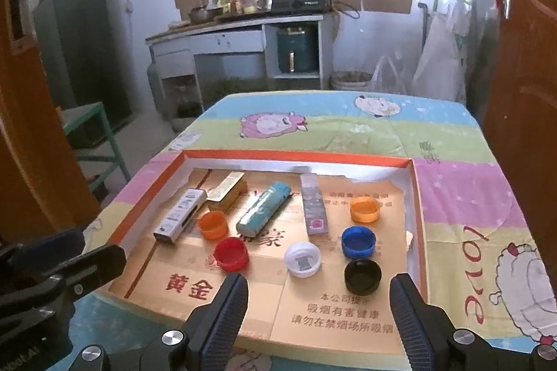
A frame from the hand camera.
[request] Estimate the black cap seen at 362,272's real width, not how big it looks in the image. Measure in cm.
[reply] Somewhere near 3.0 centimetres.
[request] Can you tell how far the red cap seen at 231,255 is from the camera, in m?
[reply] 0.256 metres from the camera.
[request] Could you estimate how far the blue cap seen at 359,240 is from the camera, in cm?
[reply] 26.7 centimetres from the camera.
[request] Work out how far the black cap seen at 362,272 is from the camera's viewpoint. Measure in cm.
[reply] Estimated at 23.9 centimetres.
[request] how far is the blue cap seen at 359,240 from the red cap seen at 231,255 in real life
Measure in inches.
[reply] Estimated: 4.6 inches.
